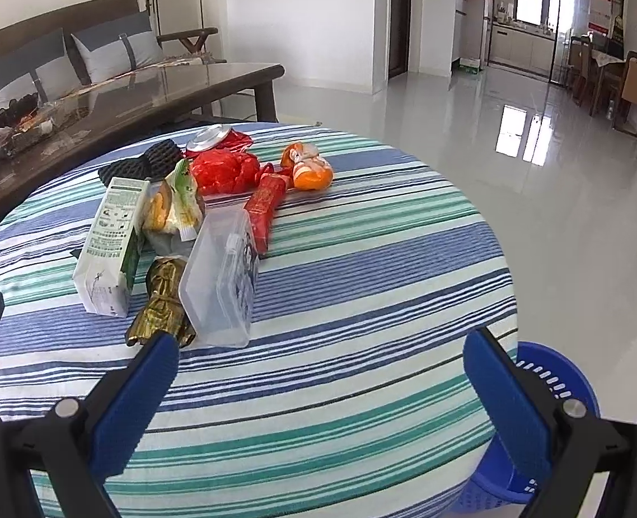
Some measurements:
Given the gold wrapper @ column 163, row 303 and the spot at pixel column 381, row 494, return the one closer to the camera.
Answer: The spot at pixel column 381, row 494
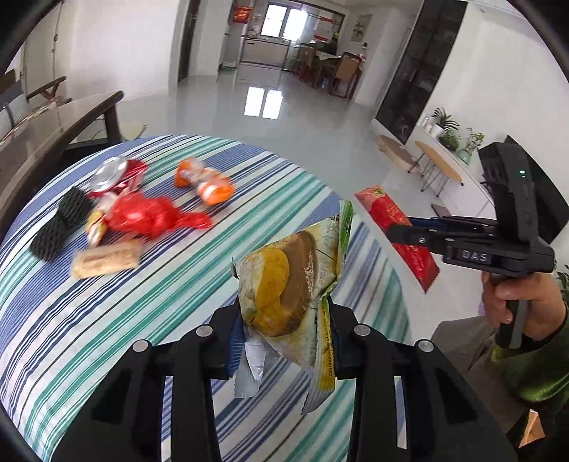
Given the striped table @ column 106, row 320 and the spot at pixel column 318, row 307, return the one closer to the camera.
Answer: The spot at pixel column 318, row 307
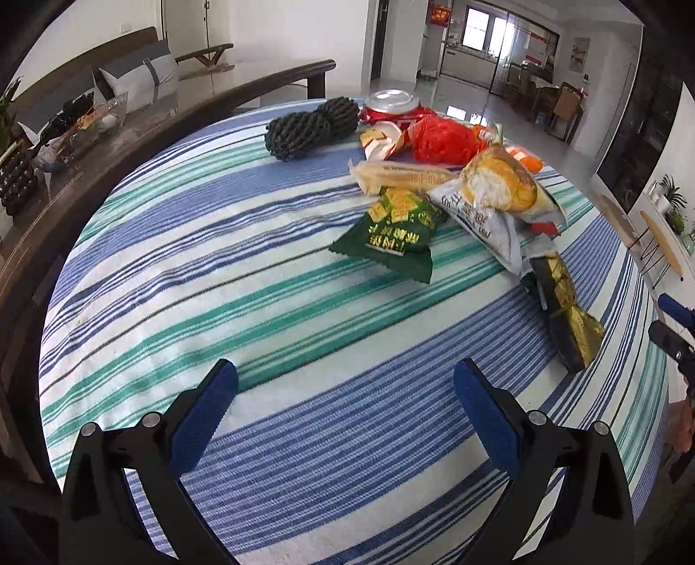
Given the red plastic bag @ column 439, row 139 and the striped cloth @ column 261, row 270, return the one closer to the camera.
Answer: The striped cloth
